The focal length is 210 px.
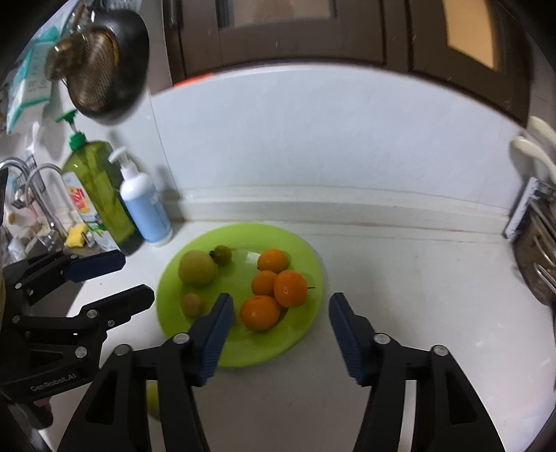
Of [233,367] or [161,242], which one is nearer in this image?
[233,367]

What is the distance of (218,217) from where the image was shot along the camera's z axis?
38.4cm

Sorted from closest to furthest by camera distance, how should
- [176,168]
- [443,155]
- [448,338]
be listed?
[448,338] → [443,155] → [176,168]

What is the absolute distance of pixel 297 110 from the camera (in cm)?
25.2

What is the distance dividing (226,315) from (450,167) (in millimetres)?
381

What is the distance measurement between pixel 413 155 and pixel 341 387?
325 millimetres

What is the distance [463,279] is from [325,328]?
0.789ft

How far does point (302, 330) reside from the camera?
0.688 ft

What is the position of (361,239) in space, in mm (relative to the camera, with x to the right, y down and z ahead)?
(129, 0, 326)

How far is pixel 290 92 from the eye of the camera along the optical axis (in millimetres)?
235

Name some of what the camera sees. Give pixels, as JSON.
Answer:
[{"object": "yellow-green fruit", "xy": [153, 400]}]

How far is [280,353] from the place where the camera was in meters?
0.193

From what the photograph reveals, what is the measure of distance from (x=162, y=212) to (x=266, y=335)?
26.6 centimetres

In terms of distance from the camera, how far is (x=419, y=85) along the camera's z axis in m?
0.189

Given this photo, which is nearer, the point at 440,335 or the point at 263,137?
the point at 440,335

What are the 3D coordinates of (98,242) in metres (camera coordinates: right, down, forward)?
(-0.363, 0.008, 0.312)

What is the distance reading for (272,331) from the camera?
21.7cm

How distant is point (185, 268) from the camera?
0.251 metres
